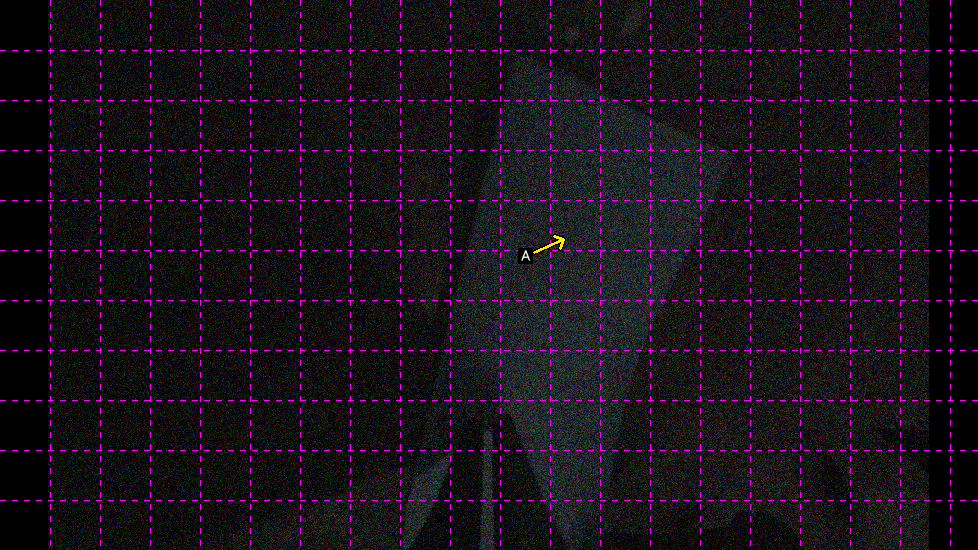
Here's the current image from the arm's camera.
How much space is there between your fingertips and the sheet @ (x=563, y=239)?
around 6.1 cm

